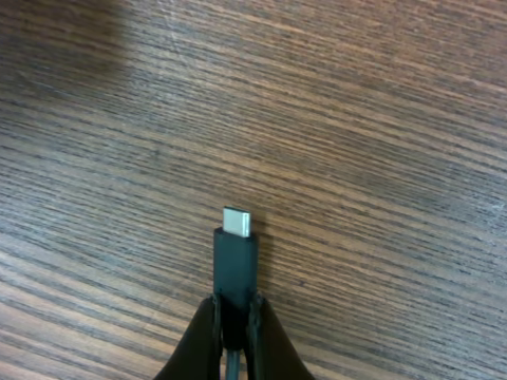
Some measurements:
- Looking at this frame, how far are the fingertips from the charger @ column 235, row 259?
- 1.7 cm
